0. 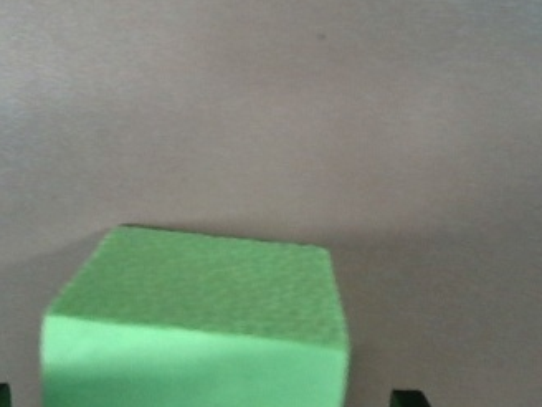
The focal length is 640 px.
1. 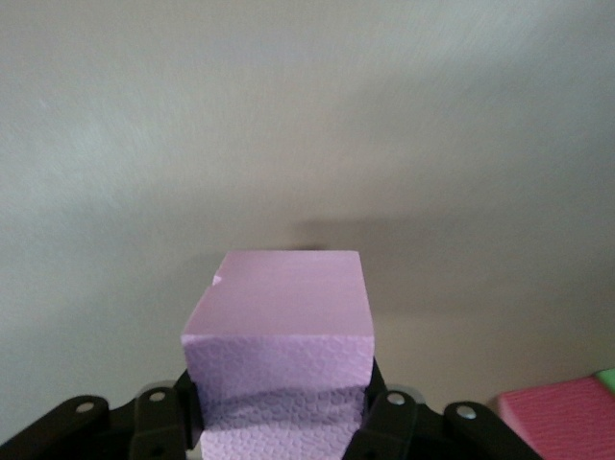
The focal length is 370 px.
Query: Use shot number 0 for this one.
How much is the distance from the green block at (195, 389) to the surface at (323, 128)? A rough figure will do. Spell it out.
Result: seventy-nine millimetres
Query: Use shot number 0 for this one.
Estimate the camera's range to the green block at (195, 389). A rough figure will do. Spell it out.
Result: one hundred twenty-seven millimetres
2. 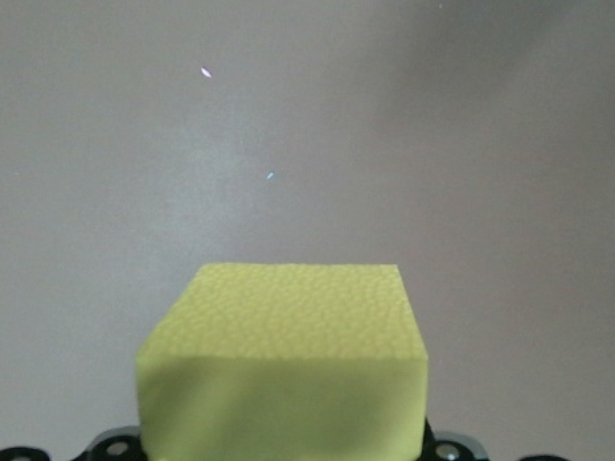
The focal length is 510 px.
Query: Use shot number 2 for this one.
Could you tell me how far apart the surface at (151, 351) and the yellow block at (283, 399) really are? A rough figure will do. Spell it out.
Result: twenty-nine millimetres
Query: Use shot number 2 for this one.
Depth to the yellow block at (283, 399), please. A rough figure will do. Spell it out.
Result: one hundred five millimetres
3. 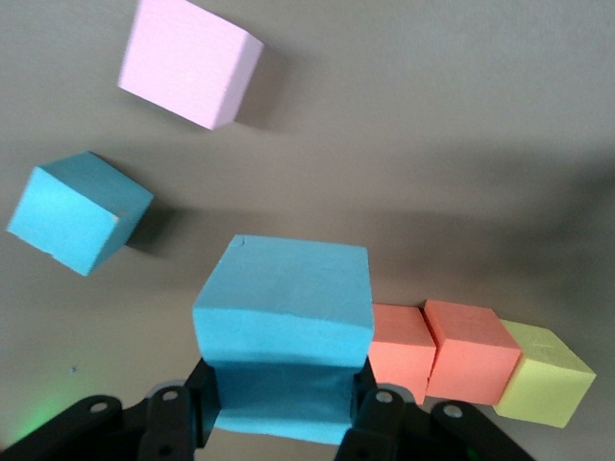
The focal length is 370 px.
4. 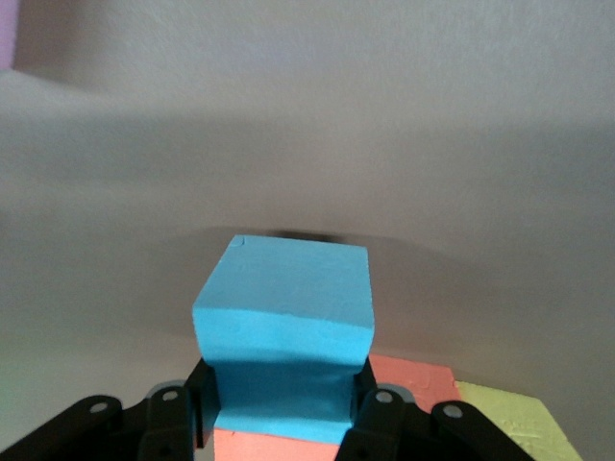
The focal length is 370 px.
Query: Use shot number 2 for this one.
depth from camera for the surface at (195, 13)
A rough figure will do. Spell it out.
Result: three hundred seventy-two millimetres
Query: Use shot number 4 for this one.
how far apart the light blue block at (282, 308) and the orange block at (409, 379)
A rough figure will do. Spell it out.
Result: one hundred twenty-three millimetres
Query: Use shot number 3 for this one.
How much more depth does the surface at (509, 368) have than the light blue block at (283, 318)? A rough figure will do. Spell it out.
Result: one hundred seventy-two millimetres
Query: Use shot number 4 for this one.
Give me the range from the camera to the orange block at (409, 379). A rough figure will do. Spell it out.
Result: two hundred eleven millimetres
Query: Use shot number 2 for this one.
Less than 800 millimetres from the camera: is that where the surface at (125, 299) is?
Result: yes
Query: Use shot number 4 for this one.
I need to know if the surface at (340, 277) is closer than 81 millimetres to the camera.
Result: no
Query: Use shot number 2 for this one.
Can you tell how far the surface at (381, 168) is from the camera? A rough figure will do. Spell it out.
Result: four hundred four millimetres
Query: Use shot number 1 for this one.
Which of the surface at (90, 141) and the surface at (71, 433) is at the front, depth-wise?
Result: the surface at (71, 433)
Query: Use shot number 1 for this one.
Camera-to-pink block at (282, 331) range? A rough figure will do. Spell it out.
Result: one hundred seventeen millimetres
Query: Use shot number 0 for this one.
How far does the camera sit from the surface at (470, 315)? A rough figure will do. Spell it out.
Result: one hundred eighty-six millimetres
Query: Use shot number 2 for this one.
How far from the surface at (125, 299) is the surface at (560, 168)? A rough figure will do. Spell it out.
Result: three hundred eighty-two millimetres
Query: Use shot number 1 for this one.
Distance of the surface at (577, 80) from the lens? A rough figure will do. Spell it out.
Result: one hundred eighty-two millimetres
